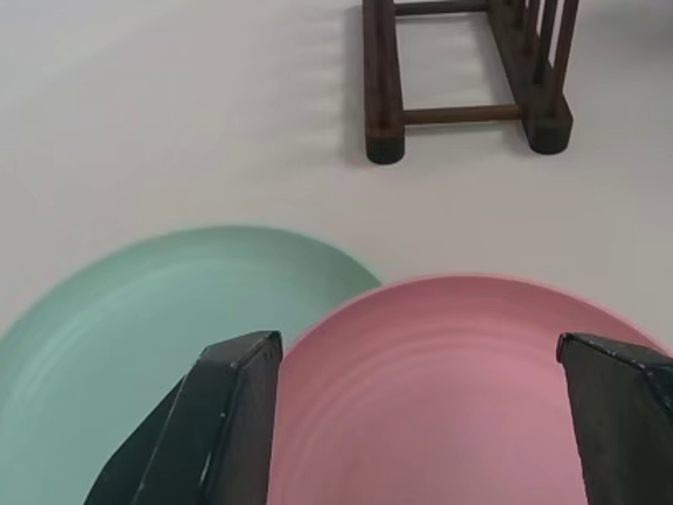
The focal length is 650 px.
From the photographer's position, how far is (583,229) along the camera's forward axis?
326 mm

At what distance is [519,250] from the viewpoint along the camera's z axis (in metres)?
0.320

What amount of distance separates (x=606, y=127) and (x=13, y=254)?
13.51 inches

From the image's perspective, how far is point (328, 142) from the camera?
39.7cm

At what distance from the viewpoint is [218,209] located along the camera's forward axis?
1.199ft

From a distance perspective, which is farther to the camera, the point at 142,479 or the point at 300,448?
the point at 300,448

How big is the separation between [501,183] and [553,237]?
0.049 m

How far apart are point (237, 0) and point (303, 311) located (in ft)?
1.123

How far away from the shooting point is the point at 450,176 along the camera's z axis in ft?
1.194

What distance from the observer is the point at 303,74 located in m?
0.454

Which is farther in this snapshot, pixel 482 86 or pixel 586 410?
pixel 482 86

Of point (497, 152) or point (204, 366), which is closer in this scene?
point (204, 366)

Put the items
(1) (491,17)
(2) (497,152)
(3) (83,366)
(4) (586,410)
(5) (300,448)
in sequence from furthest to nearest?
(1) (491,17), (2) (497,152), (3) (83,366), (5) (300,448), (4) (586,410)

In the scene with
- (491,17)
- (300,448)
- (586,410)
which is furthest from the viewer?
(491,17)

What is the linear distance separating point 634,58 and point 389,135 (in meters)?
0.194

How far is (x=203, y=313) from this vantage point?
0.309 m

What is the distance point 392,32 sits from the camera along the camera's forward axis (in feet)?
1.502

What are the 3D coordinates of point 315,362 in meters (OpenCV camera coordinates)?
(-0.008, 0.044, 0.256)

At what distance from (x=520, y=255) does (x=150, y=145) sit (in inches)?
9.42

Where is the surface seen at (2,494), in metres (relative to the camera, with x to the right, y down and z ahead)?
(-0.130, 0.094, 0.250)

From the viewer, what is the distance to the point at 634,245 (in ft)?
1.030

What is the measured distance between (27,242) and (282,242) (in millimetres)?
148

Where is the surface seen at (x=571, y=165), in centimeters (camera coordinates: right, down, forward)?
(13.2, -4.9, 36.0)
